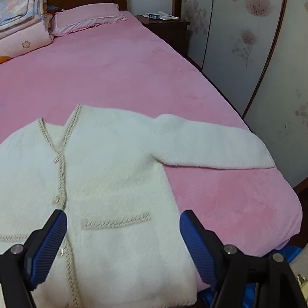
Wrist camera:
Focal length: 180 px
- Distance from camera: which is greater, the white fluffy cardigan located at (99, 172) or the pink bed located at (111, 77)?
1. the pink bed
2. the white fluffy cardigan
- 1
- Could you check which is nearer to the camera, pixel (213, 148) or pixel (176, 18)?
1. pixel (176, 18)
2. pixel (213, 148)
- 2
- Estimate the distance between the camera and pixel (128, 49).
1. 170 in
2. 77 in
3. 35 in
- 3
- how far between the pink bed located at (111, 77) and the white fluffy cardigan located at (99, 172)
1. 18 in
2. 38 in
3. 9 in
- 1
- Could you figure out which of pixel (168, 247) and pixel (148, 176) is farther away?
1. pixel (168, 247)
2. pixel (148, 176)
- 2
- Which one is closer up, pixel (158, 55) or pixel (168, 31)?
1. pixel (158, 55)
2. pixel (168, 31)
- 1
- What's the distance between pixel (158, 55) and pixel (168, 31)?
1. 74 in
2. 38 in
3. 293 in
4. 148 in
- 2
- How far are pixel (176, 18) and pixel (213, 148) from each other?
1. 65 in
2. 96 in
- 1
